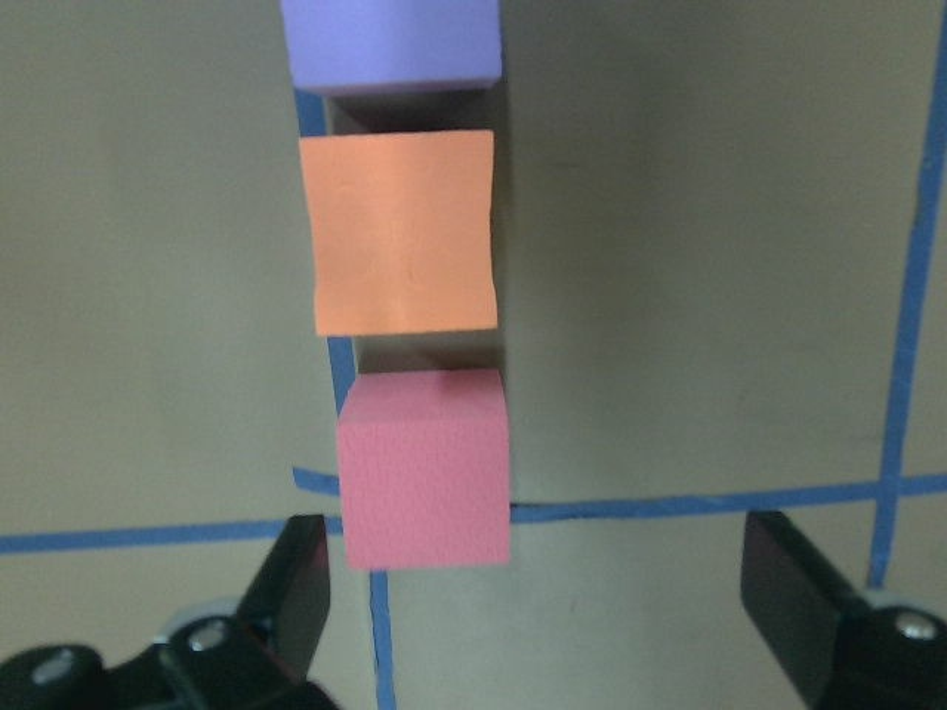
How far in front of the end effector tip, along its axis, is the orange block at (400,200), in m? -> Approx. 0.066 metres
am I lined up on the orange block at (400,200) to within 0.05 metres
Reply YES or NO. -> NO
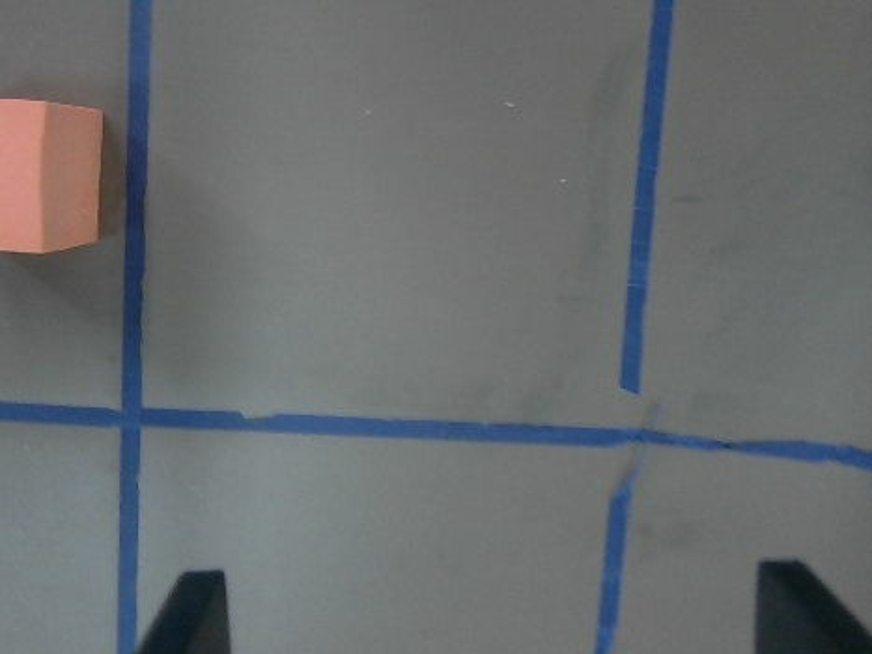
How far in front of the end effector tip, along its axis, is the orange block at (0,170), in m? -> Approx. 0.199 metres
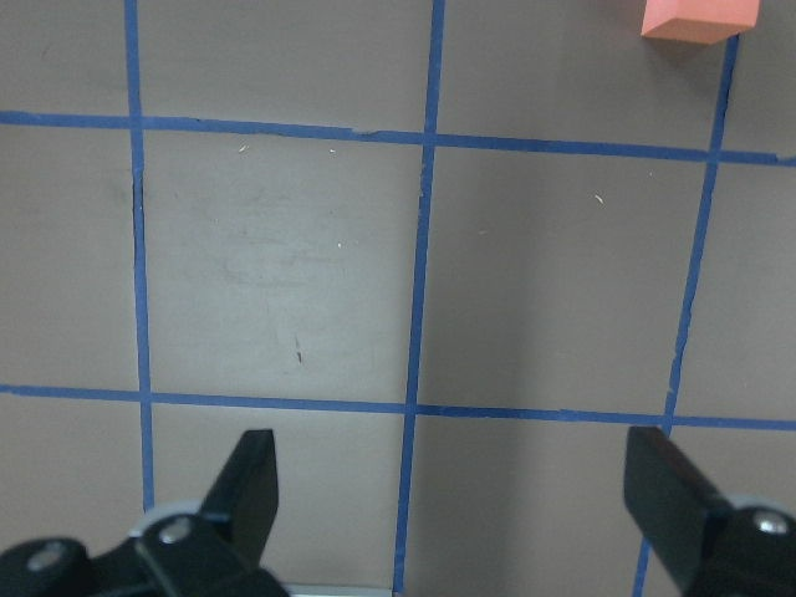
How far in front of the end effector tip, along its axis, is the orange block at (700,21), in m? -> Approx. 0.295 metres
